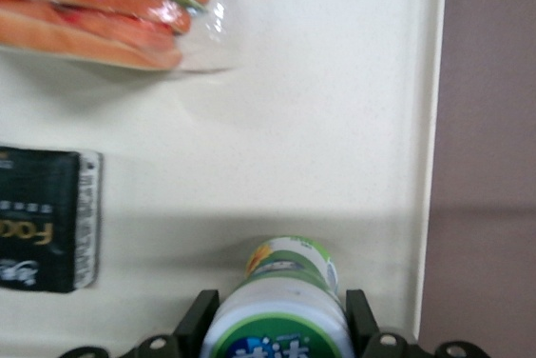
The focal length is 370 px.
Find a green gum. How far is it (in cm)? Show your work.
Pixel: (274, 329)
Edge pixels: (212, 320), (346, 320)
Size in the image = 346 − 212 = 134 px
Physical size ≈ 4.6 cm
Distance from the camera = focal length × physical size ÷ size in the image = 370 × 4.6 ÷ 134 = 12.7 cm
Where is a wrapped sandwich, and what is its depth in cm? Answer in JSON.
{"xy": [105, 6], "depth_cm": 14.8}
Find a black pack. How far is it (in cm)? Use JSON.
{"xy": [40, 220], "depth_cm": 18.1}
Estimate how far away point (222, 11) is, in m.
0.20
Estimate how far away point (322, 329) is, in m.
0.12
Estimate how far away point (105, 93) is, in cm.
20.4
